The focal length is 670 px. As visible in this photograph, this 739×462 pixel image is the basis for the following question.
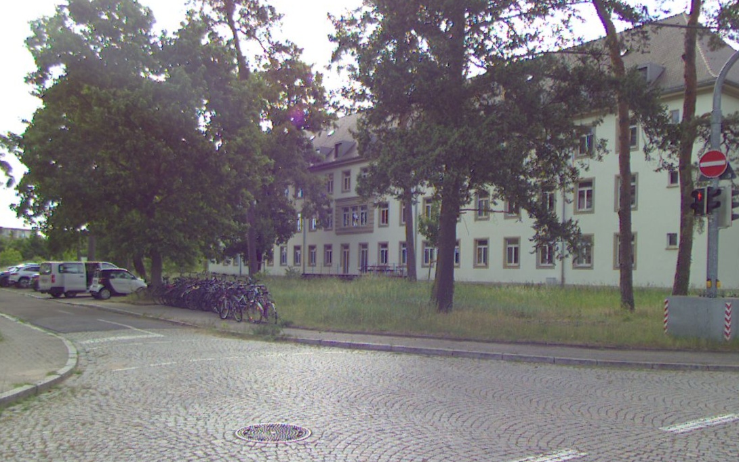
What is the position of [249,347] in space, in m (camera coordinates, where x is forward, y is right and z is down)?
(12.50, -2.29, 2.11)

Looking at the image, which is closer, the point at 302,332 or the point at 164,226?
the point at 302,332

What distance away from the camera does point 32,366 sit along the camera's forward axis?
9.97m

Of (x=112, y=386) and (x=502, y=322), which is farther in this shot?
(x=502, y=322)

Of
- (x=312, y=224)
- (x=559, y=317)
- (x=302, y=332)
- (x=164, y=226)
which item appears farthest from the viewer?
(x=312, y=224)

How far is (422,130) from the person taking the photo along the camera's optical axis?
16.2 m

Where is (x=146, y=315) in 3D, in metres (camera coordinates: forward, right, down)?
(20.00, -6.84, 2.50)

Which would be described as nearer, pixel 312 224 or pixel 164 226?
pixel 164 226

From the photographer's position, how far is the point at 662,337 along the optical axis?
14455 millimetres

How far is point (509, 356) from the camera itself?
40.5 feet

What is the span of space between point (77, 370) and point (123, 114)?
16.6 m

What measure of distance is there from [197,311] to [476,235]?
110 feet

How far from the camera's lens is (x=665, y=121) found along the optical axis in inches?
727

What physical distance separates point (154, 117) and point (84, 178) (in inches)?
138

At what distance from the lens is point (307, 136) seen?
220ft

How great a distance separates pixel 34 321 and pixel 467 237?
127ft

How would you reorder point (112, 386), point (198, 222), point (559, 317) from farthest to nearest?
1. point (198, 222)
2. point (559, 317)
3. point (112, 386)

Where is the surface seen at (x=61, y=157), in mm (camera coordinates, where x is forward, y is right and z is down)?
(24736, -11649, -2697)

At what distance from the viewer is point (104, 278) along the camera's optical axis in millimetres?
32736

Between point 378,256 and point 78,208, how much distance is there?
38.0m

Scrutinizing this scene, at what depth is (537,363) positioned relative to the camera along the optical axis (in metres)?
11.3

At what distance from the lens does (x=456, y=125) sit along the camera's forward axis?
15.4 m

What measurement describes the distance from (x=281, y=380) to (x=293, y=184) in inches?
2571
